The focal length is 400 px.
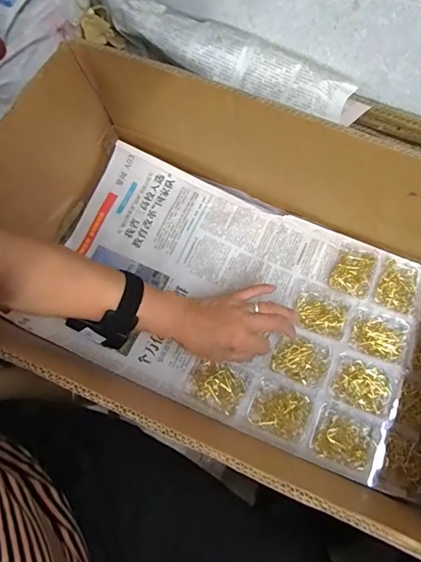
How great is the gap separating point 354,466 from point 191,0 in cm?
61.9

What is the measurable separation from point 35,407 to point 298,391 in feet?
1.032

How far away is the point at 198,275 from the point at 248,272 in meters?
0.072

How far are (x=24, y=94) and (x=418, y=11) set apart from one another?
411 mm

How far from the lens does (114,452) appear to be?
1.679ft

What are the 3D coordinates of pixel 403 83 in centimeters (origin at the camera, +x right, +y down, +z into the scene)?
(23.8, -24.3, 44.0)

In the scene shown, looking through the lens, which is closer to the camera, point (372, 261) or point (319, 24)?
point (319, 24)

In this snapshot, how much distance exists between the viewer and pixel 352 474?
1.589 ft

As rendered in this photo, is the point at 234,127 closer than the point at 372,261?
Yes

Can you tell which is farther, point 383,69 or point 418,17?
point 383,69

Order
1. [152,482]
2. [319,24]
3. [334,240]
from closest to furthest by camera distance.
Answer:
[319,24]
[152,482]
[334,240]

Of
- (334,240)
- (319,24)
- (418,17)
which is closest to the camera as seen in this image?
(418,17)

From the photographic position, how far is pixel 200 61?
462mm

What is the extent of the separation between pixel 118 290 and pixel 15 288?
0.092m

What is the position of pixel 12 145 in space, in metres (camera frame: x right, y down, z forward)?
(-0.203, -0.145, 0.431)

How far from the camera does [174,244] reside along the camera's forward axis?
58.6 cm

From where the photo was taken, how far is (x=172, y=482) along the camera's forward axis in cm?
51.4

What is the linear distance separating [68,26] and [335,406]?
554 millimetres

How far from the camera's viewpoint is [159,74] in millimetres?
432

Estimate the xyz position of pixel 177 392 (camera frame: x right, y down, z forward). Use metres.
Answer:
(-0.036, 0.134, 0.525)

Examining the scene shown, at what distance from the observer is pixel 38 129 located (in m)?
0.451

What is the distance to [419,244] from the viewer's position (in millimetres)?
510

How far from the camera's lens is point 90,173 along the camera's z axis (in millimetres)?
585
